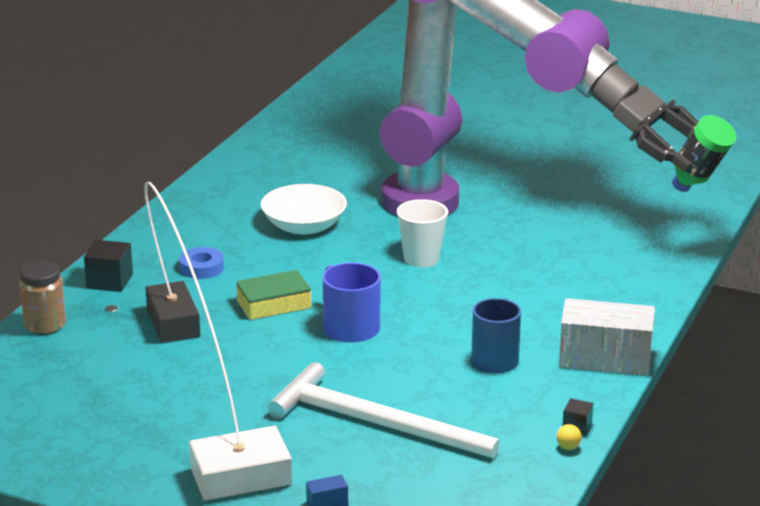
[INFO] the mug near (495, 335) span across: 0.07 metres.
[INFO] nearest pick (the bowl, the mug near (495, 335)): The mug.
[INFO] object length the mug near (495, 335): 0.11 metres.
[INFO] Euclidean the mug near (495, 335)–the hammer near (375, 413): 0.22 metres.
